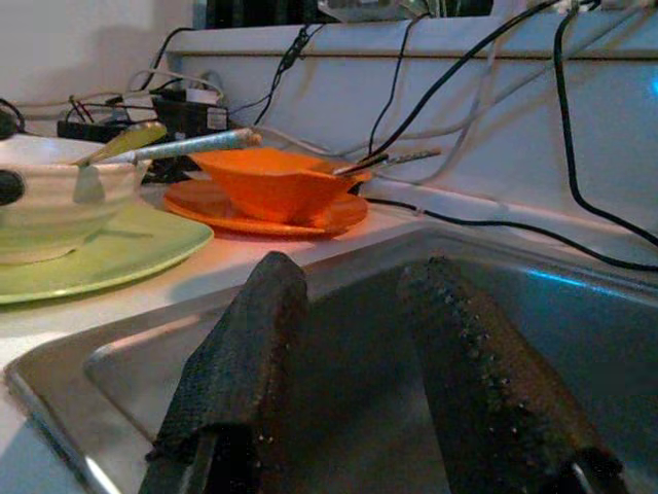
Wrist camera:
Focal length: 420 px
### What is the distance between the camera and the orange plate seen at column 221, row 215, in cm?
40.2 cm

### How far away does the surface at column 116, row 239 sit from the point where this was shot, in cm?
31.2 cm

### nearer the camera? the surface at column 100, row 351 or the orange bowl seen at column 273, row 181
the surface at column 100, row 351

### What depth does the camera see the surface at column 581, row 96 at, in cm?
41.3 cm

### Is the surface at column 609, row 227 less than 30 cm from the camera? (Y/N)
N

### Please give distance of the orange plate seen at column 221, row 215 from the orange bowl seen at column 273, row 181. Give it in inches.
2.9 in

